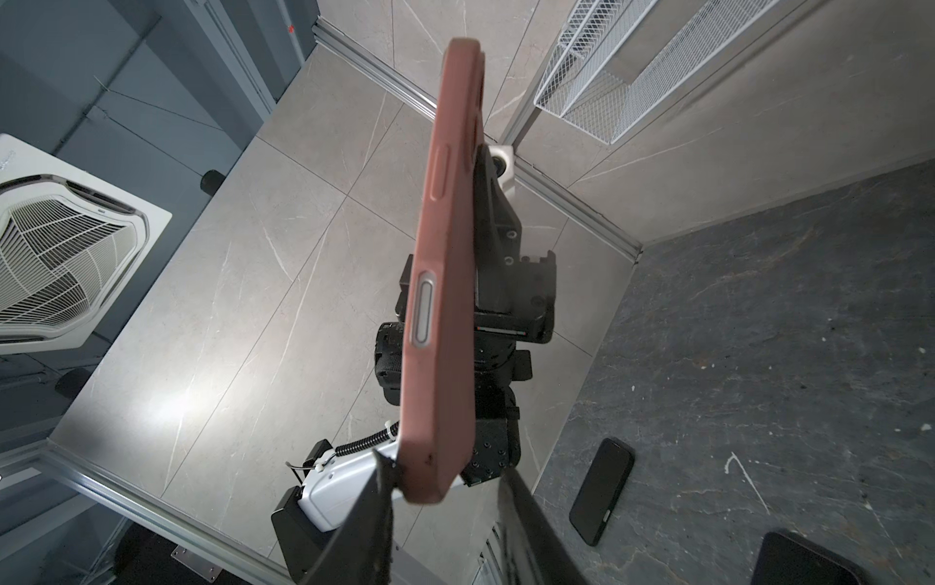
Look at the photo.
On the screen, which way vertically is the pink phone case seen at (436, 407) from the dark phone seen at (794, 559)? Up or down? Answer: up
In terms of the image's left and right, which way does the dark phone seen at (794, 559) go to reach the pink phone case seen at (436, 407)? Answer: left
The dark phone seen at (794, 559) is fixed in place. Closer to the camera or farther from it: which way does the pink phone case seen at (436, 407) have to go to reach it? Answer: farther
